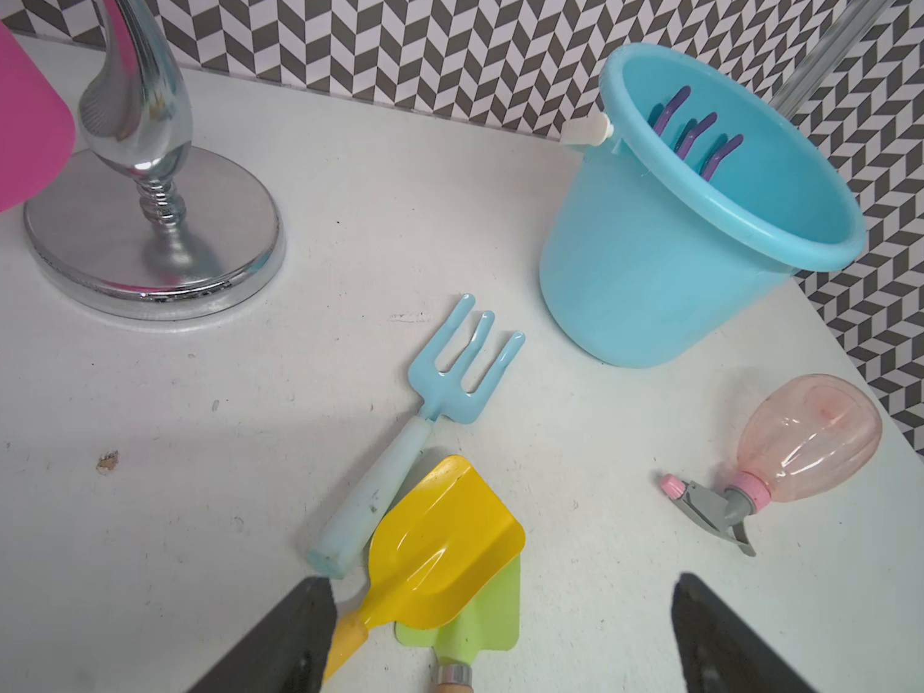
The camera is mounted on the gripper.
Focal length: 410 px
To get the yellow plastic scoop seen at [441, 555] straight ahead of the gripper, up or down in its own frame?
Move down.
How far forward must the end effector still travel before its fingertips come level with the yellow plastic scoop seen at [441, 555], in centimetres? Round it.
Around 11 cm forward.
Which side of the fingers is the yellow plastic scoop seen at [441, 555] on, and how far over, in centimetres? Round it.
From here, 2 cm left.
